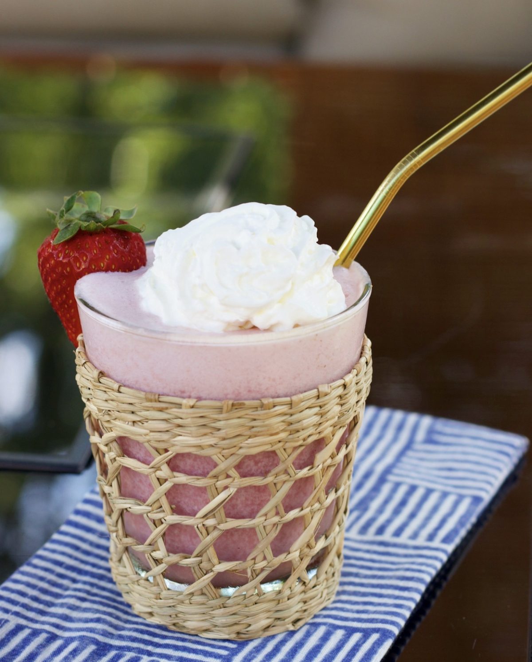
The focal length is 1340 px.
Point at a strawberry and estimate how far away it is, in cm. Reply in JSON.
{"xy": [86, 251], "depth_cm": 42.5}
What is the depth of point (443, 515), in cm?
47.3
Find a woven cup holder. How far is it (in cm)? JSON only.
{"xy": [224, 500], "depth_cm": 40.1}
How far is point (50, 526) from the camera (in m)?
0.463
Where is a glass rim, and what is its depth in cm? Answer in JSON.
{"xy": [230, 335], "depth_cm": 38.7}
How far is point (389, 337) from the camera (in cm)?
55.6
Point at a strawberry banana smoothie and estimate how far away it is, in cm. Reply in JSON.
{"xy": [225, 349], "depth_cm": 38.3}
